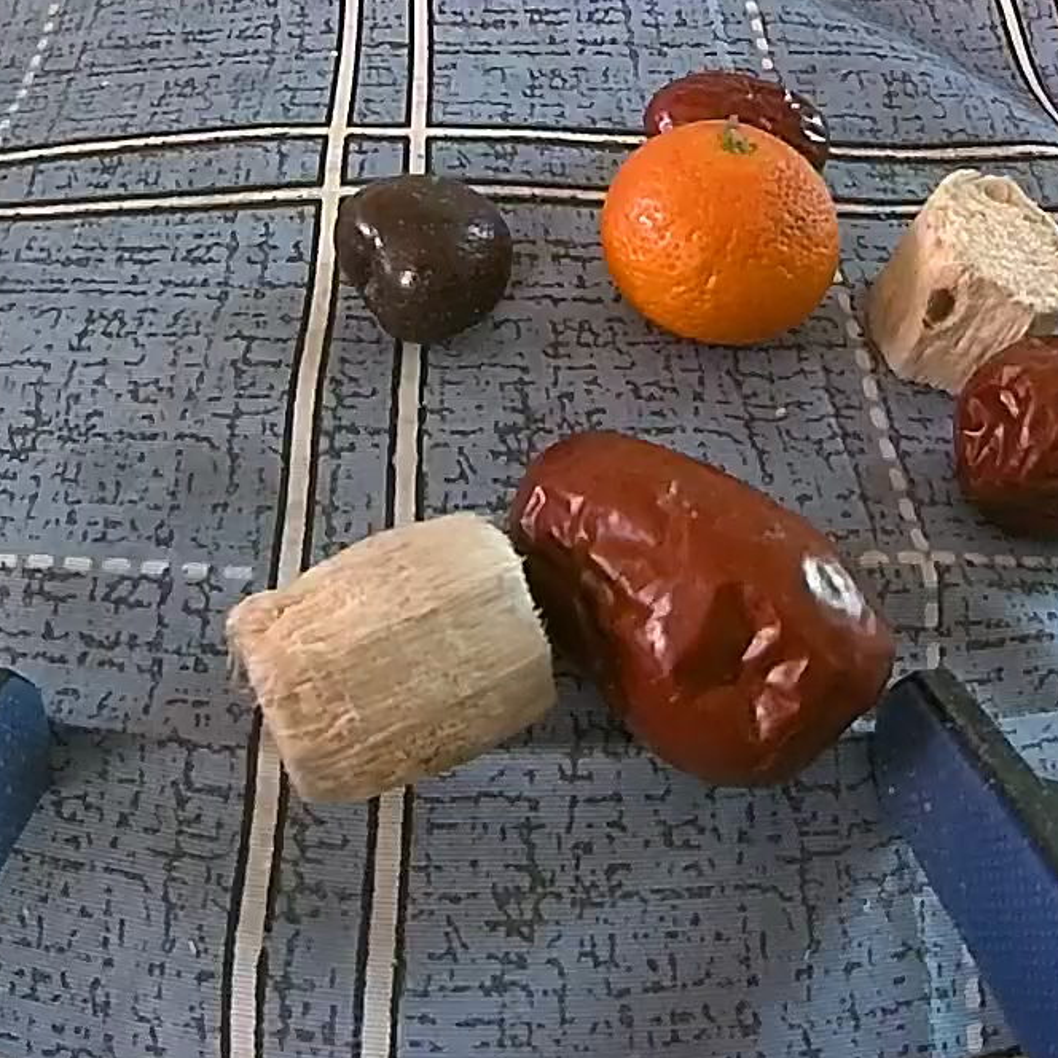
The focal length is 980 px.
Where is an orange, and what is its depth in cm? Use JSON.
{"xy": [721, 235], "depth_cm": 12.9}
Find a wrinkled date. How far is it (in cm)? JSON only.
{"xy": [711, 609], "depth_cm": 9.3}
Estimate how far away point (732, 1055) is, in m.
0.09
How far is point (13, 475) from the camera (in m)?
0.13
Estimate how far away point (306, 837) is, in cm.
10.2
